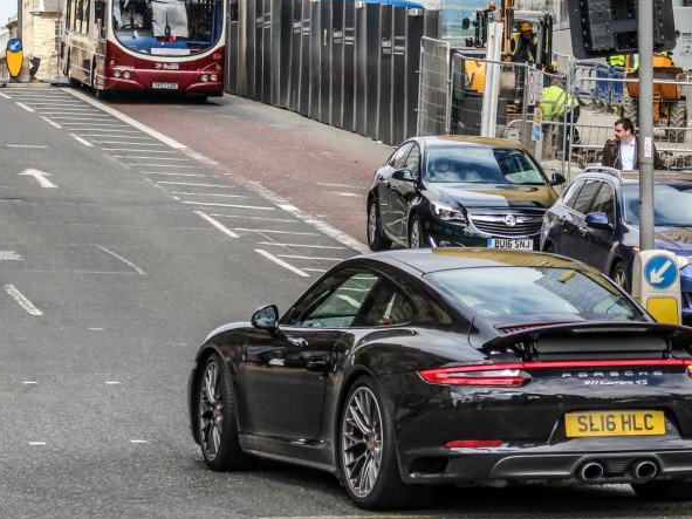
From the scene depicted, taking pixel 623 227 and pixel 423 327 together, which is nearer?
pixel 423 327

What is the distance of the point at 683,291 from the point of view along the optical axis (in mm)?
18274

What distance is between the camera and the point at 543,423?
9286 mm

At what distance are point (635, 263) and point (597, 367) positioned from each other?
693 cm

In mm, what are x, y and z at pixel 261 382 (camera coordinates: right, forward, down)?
(-462, 10971, 677)

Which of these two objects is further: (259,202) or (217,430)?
(259,202)

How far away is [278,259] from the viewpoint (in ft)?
82.2

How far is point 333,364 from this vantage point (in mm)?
10208

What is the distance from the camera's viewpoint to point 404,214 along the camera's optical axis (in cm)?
2403

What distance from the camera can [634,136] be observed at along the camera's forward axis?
991 inches

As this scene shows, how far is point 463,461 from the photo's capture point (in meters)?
9.30

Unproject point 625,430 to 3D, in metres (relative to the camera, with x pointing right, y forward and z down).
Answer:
(1.34, 9.41, 0.82)

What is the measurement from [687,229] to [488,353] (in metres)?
9.91

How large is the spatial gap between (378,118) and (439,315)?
3604 centimetres

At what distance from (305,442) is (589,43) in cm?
728

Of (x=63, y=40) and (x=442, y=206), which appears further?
(x=63, y=40)

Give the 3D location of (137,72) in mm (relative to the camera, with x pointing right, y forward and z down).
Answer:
(-5264, 50343, -4747)

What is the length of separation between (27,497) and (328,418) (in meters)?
1.59

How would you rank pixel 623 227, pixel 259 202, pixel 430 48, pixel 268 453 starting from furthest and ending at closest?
pixel 430 48 → pixel 259 202 → pixel 623 227 → pixel 268 453

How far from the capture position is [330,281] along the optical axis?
1084cm

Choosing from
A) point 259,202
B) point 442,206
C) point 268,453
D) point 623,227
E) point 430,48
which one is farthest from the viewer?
point 430,48

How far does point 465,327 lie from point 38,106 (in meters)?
40.9

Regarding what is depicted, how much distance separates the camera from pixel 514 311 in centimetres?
983
